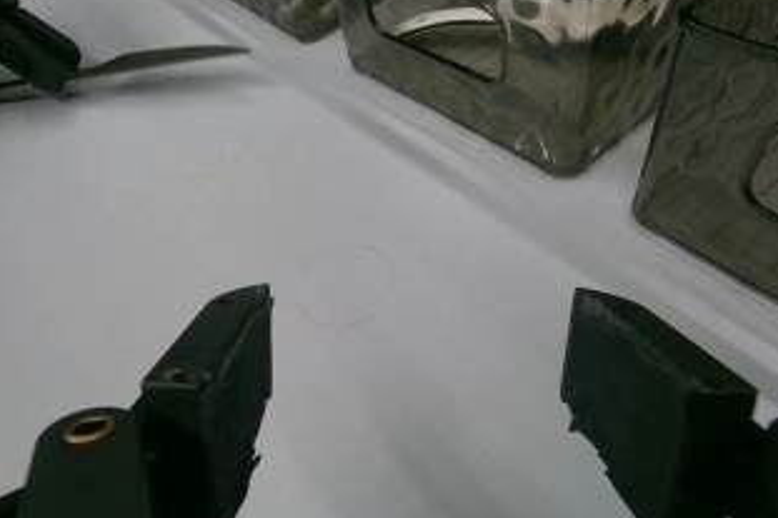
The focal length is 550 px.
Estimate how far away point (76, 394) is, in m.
0.203
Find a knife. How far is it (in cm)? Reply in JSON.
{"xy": [161, 61], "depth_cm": 34.4}
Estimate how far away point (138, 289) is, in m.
0.230
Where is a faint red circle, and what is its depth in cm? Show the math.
Pixel: (341, 289)
Opposite edges: (297, 283), (392, 290)
Apparent size = √((392 - 297)² + (290 - 283)²) = 95 px
Actual size ≈ 3.8 cm
Distance = focal length × actual size / apparent size = 550 × 3.8 / 95 = 22.0 cm
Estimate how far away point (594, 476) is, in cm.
15.0
